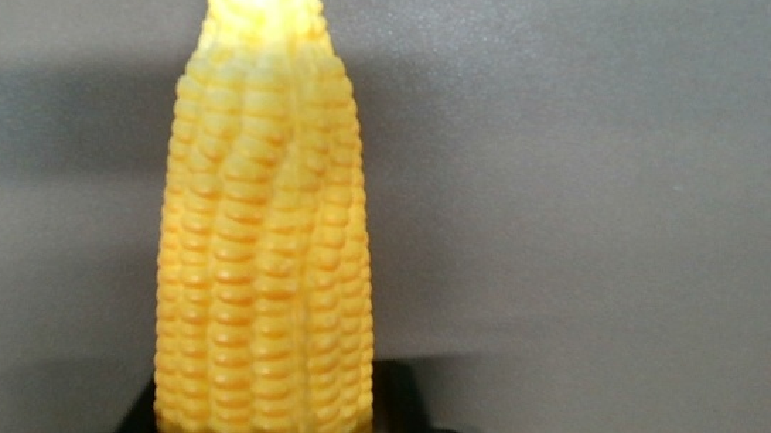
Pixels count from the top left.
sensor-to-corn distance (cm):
10
